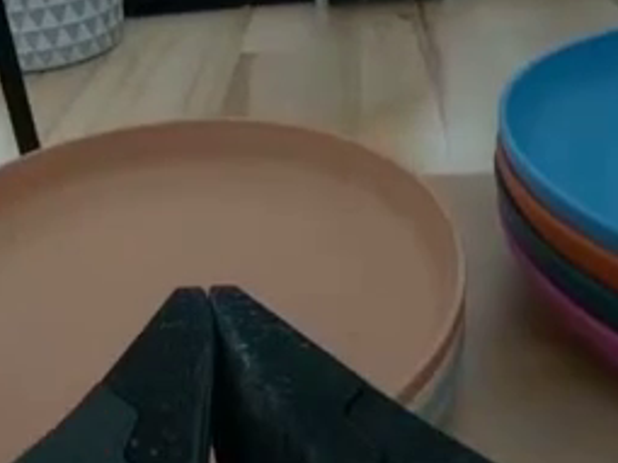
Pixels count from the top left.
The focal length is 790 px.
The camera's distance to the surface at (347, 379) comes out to 80 mm.
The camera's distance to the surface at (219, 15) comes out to 709 mm.
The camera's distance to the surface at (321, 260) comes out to 275 mm.
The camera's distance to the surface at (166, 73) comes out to 597 mm.
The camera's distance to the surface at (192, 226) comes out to 300 mm.
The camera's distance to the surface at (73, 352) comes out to 252 mm.
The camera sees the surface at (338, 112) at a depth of 513 mm.
